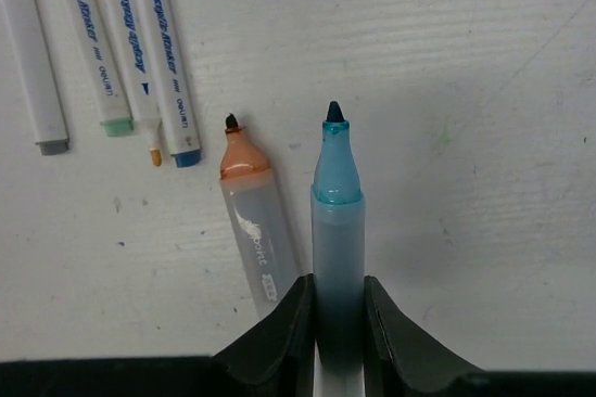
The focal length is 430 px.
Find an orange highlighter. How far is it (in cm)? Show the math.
Position in the image: (249, 186)
Opposite edges: (231, 220), (281, 206)
Apparent size = sqrt((281 - 231)^2 + (220 - 206)^2) = 52 px
Physical size ≈ 2.3 cm
Distance = focal length * physical size / apparent size = 430 * 2.3 / 52 = 19.0 cm
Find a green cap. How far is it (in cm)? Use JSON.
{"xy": [115, 128], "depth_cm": 18.6}
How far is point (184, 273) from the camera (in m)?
0.211
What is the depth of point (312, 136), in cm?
18.2
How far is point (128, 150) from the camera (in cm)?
19.7
